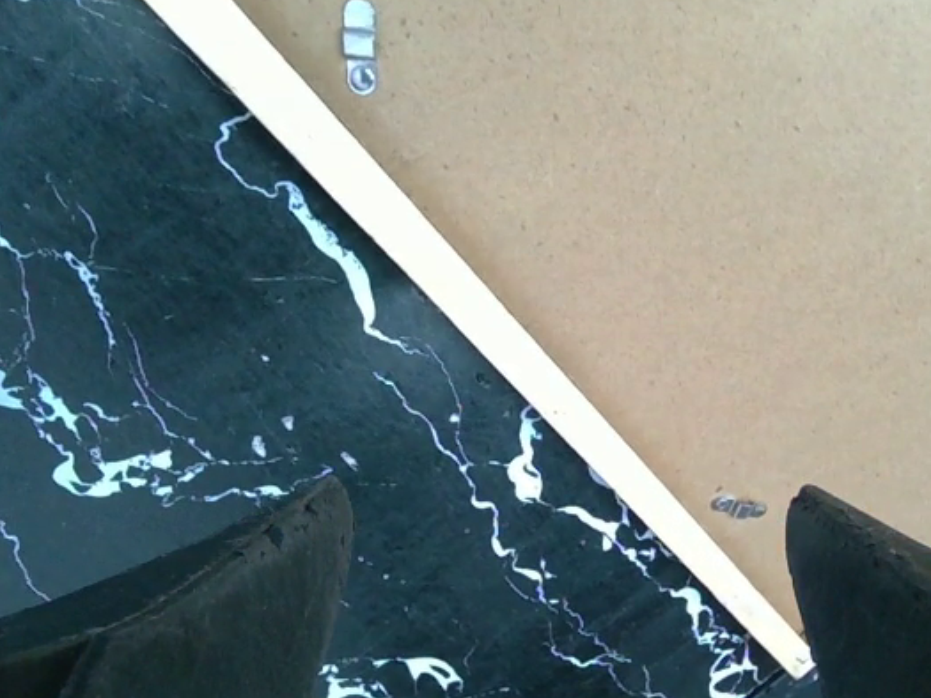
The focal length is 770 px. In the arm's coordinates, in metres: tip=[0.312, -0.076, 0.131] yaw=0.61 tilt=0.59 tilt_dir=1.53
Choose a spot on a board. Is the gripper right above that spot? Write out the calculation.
Board: at (898, 222)
Spot straight below the gripper: (434, 324)
Gap right in the image ~ 0.181 m
Gap up in the image ~ 0.023 m
Image right, in the arm's axes = (cos(yaw), sin(yaw)) = (cos(0.61), sin(0.61)) = (0.820, 0.573)
Image up, in the arm's axes = (-sin(yaw), cos(yaw)) = (-0.573, 0.820)
Move = gap right * image right + gap up * image up = 0.181 * (0.820, 0.573) + 0.023 * (-0.573, 0.820) = (0.135, 0.123) m
Goal = tip + move = (0.312, -0.076) + (0.135, 0.123) = (0.447, 0.047) m
Length of the move = sqrt(0.135**2 + 0.123**2) = 0.183 m
Lined up (within 0.02 m)? 0.183 >= 0.02, so no
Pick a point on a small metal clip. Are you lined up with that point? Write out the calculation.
Small metal clip: at (359, 18)
Spot straight below the gripper: (434, 324)
Gap right in the image ~ -0.016 m
Gap up in the image ~ 0.088 m
Image right, in the arm's axes = (cos(yaw), sin(yaw)) = (cos(0.61), sin(0.61)) = (0.820, 0.573)
Image up, in the arm's axes = (-sin(yaw), cos(yaw)) = (-0.573, 0.820)
Move = gap right * image right + gap up * image up = -0.016 * (0.820, 0.573) + 0.088 * (-0.573, 0.820) = (-0.064, 0.063) m
Goal = tip + move = (0.312, -0.076) + (-0.064, 0.063) = (0.248, -0.013) m
Length of the move = sqrt((-0.064)**2 + 0.063**2) = 0.090 m
Lined up (within 0.02 m)? 0.090 >= 0.02, so no
